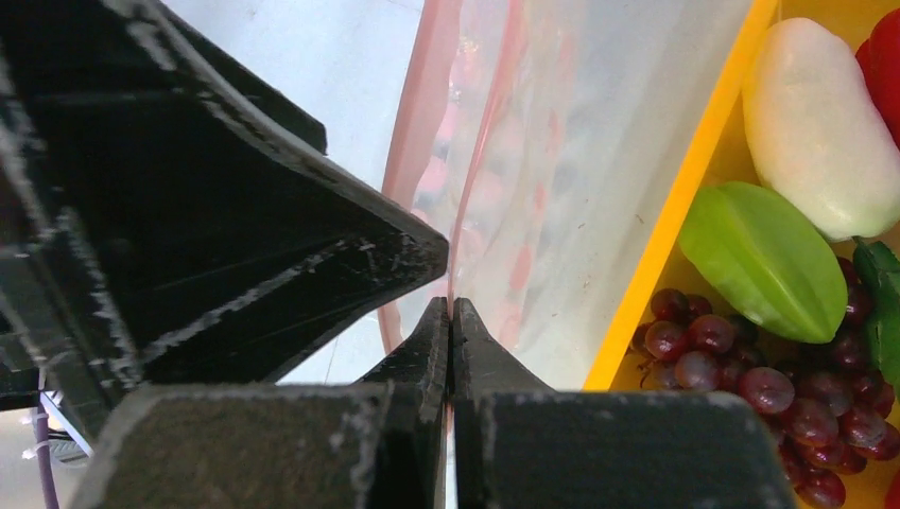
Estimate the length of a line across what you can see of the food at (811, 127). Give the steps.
Actual size ≈ 12.2 cm
Edge pixels: (768, 35), (864, 237)
Size in the image = √((864 - 768)² + (237 - 35)²) = 224 px
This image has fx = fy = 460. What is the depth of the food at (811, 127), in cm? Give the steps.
Distance = focal length × actual size / size in the image = 460 × 12.2 / 224 = 25.1 cm
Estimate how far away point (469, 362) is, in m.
0.091
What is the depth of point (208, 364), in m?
0.095
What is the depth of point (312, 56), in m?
0.386
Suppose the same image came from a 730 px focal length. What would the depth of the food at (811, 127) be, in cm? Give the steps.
Distance = focal length × actual size / size in the image = 730 × 12.2 / 224 = 39.8 cm
